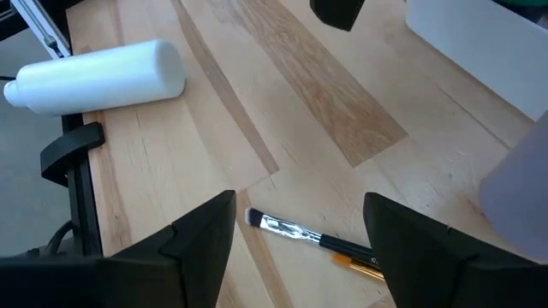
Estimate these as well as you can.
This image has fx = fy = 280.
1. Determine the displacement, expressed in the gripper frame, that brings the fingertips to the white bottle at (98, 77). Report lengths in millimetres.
left 156 mm / up 36 mm / forward 140 mm
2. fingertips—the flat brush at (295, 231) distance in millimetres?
73 mm
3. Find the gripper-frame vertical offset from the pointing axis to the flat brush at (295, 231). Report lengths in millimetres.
down 52 mm
